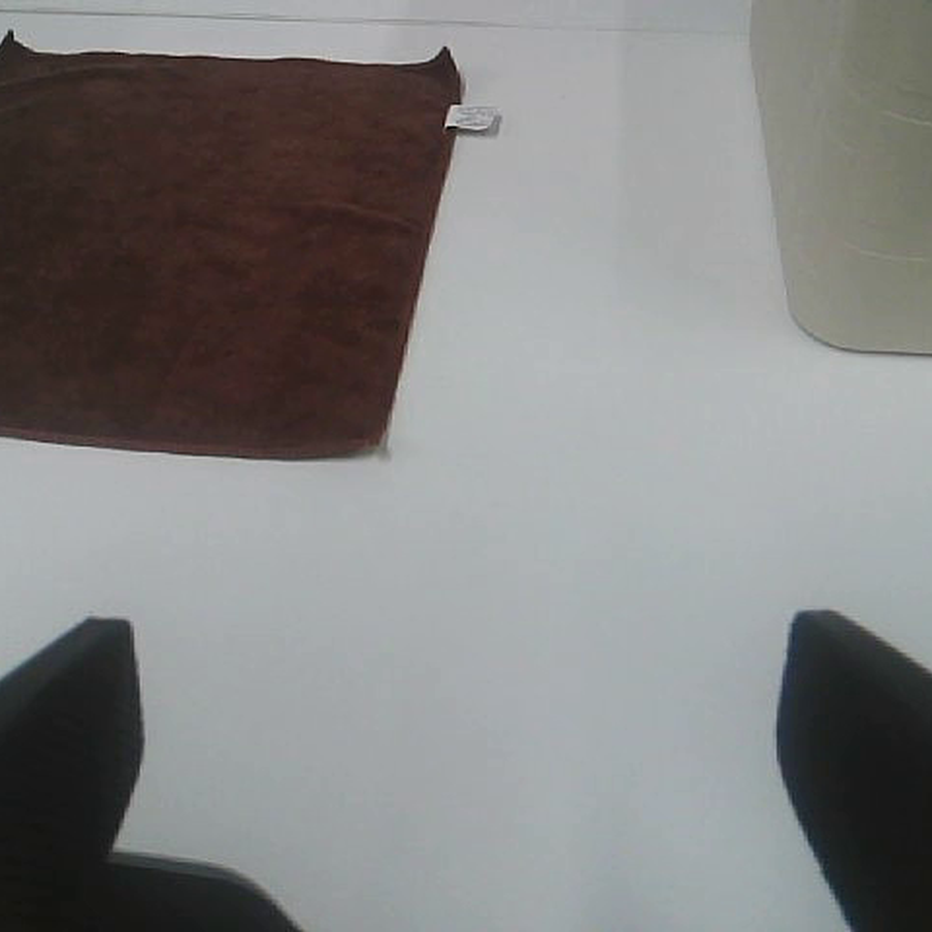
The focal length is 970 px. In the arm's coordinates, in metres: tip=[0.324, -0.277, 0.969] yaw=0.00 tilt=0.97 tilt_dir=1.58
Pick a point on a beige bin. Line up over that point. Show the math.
Beige bin: at (923, 175)
Where the gripper would land: below the image
Error right in the image ≈ 0.187 m
Error up in the image ≈ 0.259 m
Image right, in the arm's axes = (cos(yaw), sin(yaw)) = (cos(0.00), sin(0.00)) = (1.000, 0.000)
Image up, in the arm's axes = (-sin(yaw), cos(yaw)) = (0.000, 1.000)
Move = error right × image right + error up × image up = 0.187 × (1.000, 0.000) + 0.259 × (0.000, 1.000) = (0.187, 0.259) m
Goal = tip + move = (0.324, -0.277) + (0.187, 0.259) = (0.511, -0.018) m
Distance to move = √(0.187² + 0.259²) = 0.319 m
Lined up before moving (within 0.02 m)? 0.319 ≥ 0.02, so no
